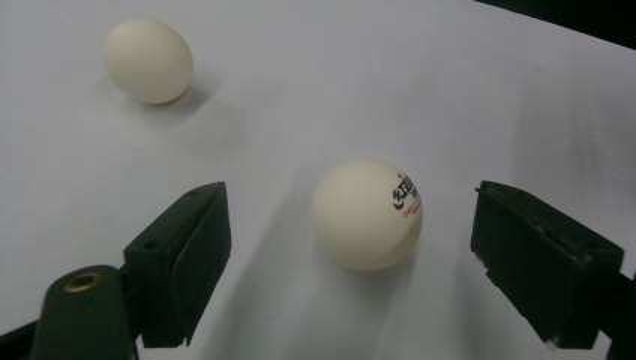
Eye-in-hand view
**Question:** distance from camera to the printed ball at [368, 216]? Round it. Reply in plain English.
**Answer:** The camera is 10 cm from the printed ball at [368, 216].

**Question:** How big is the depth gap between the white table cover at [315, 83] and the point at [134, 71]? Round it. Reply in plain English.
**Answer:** The white table cover at [315, 83] is 5 cm farther back.

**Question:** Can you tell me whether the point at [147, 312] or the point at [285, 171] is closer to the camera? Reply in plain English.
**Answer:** The point at [147, 312], by the look of it.

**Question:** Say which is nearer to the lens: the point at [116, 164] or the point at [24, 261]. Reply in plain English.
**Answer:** Should be the point at [24, 261].

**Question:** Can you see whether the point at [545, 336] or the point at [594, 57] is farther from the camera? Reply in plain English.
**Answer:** The point at [594, 57], by depth.

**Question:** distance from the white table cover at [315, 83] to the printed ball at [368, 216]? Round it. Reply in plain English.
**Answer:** They're about 12 cm apart.

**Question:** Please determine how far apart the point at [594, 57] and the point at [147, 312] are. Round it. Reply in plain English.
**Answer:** 34 cm

